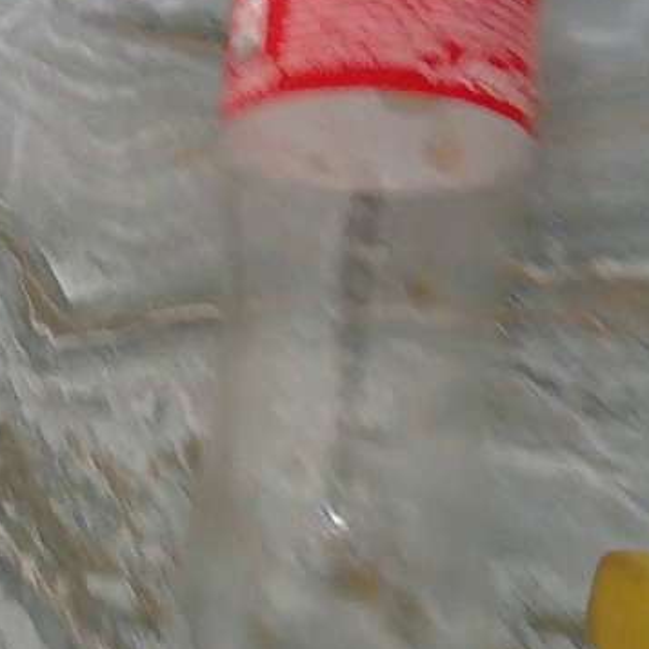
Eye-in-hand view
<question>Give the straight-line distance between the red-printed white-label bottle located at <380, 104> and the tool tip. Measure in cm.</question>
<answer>8.0</answer>
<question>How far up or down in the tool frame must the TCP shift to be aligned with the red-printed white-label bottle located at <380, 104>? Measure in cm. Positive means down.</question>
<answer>-5.4</answer>
